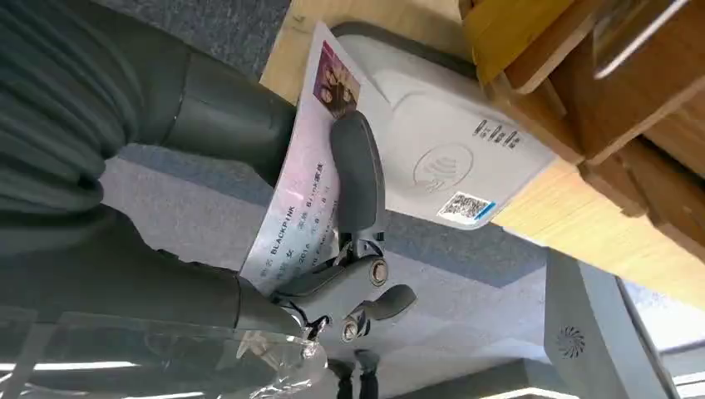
> In this picture, how far from the camera is the surface at x=495, y=58?
11.0 cm
> Length of the straight line joining the surface at x=495, y=58 and the surface at x=575, y=137?
3.5 cm
> Checking: how far is the surface at x=610, y=120 from my camera right now?
10.2 cm
> What depth would a depth sensor at the camera report for the surface at x=576, y=156?
10.7 cm
> What's the depth of the surface at x=504, y=86 in this frame?
10.6 cm
> Estimate how far from the lens the surface at x=575, y=137 is.
11.1 cm
> If I drew a straight line from the surface at x=526, y=106 to the surface at x=576, y=156, how long would it be?
2.1 cm
> please estimate depth for the surface at x=526, y=106
10.5 cm
